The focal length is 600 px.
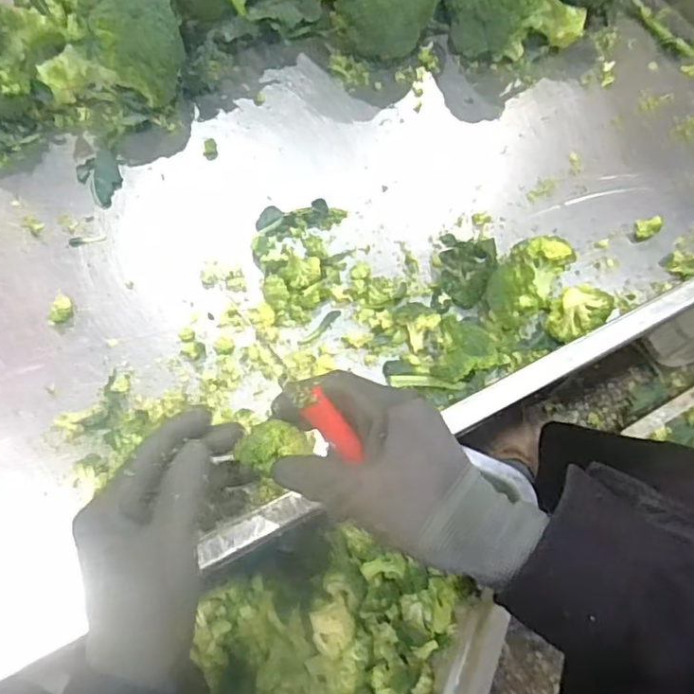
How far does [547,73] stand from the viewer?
69.5 centimetres

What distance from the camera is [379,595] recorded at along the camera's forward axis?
62.7 centimetres

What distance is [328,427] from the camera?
1.095 feet

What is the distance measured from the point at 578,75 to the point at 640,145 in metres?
0.112

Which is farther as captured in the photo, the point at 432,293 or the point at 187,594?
the point at 432,293

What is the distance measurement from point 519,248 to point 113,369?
376mm

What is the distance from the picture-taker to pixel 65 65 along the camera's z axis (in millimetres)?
581

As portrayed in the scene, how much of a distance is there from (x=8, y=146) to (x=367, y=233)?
0.375 metres

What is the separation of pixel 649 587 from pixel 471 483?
0.310 feet

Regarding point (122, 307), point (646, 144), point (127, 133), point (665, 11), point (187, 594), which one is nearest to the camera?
point (187, 594)

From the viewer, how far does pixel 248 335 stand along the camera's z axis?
20.63 inches

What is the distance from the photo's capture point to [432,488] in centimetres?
32.2

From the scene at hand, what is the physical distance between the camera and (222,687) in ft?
1.845

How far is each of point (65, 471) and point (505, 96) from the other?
1.940 feet

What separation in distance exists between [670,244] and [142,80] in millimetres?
545

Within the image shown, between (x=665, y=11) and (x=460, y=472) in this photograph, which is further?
(x=665, y=11)

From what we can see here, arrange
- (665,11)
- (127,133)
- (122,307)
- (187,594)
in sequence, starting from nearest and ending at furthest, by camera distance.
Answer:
(187,594) → (122,307) → (127,133) → (665,11)

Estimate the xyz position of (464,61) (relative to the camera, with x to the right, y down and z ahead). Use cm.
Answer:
(13.3, -32.8, 68.8)

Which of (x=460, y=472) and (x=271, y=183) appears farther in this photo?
(x=271, y=183)

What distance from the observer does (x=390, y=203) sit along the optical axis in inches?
23.73

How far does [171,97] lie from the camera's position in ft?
2.028

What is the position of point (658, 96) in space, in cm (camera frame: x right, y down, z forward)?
(35.1, -28.4, 69.2)

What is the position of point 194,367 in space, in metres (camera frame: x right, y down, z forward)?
(-0.131, 0.018, 0.507)
